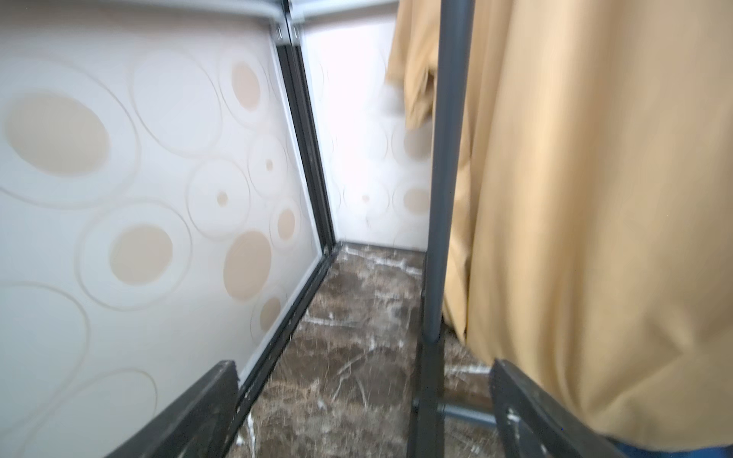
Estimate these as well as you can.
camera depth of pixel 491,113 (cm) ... 24.5
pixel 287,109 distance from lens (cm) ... 45.9
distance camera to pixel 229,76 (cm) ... 33.7
